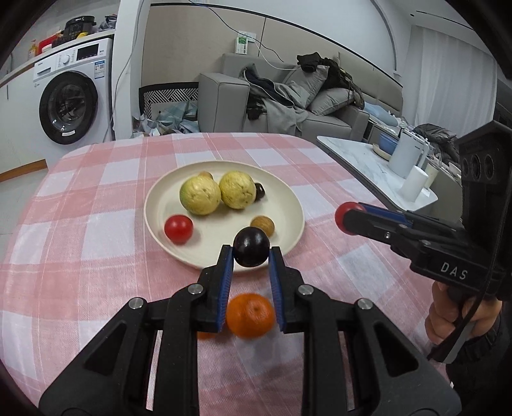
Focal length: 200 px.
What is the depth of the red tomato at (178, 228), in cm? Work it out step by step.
Actual span ≈ 3.0 cm
Endpoints: (178, 214), (178, 244)
Span in pixels = 244 - 214 = 30 px
Distance = focal length · actual span / span in pixels = 200 · 3.0 / 30 = 20.0 cm
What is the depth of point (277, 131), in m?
1.17
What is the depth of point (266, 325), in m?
0.13
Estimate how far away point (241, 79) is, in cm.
104.2
